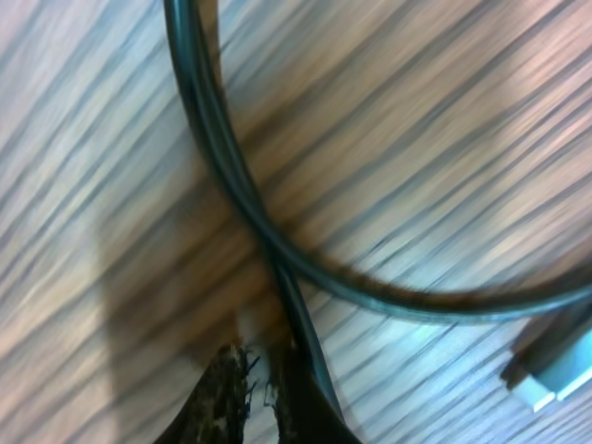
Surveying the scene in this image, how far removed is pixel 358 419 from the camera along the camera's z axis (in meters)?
0.104

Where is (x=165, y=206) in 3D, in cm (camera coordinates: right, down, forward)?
(-2.8, -0.3, 8.5)

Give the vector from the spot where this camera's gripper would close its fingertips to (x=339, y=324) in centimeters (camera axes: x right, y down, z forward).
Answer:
(1.8, -1.0, 0.1)

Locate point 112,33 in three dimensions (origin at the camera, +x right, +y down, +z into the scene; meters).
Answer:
(-0.036, -0.037, 0.075)

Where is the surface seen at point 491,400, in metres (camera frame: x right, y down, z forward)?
(0.049, 0.045, 0.105)

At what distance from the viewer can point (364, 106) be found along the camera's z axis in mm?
82

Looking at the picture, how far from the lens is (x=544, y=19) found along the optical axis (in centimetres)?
8.0

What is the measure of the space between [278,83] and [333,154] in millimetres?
18

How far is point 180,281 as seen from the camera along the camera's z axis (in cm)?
9.0

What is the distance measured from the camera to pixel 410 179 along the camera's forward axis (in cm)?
8.7

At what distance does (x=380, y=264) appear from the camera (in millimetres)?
92

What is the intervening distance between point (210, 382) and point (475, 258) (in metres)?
0.064

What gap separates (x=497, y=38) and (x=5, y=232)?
0.111 meters

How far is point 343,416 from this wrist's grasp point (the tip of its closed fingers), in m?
0.026

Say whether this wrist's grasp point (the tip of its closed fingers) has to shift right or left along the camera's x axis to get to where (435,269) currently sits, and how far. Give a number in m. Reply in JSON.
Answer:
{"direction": "right", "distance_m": 0.039}

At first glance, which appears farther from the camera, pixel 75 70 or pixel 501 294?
pixel 501 294

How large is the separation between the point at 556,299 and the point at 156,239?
0.303ft

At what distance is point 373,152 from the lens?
0.279 ft

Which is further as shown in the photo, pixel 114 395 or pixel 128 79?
pixel 114 395

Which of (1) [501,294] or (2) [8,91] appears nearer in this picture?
(2) [8,91]

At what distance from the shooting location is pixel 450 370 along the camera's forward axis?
4.00 inches

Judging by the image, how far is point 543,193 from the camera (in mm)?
90

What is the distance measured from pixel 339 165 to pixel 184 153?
0.033m
